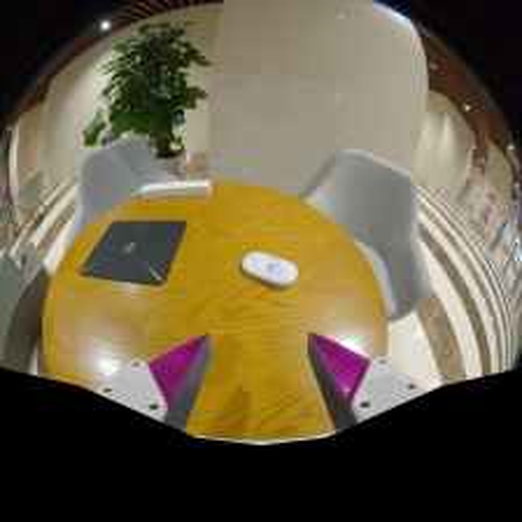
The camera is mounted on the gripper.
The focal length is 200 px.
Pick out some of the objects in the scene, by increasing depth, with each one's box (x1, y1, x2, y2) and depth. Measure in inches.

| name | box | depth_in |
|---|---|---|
| white oval device | [242, 252, 298, 287] | 14.2 |
| black mouse pad | [82, 221, 186, 284] | 15.5 |
| white power strip | [137, 179, 212, 198] | 22.3 |
| gray chair | [65, 135, 177, 249] | 33.4 |
| gray chair | [305, 149, 431, 322] | 36.9 |

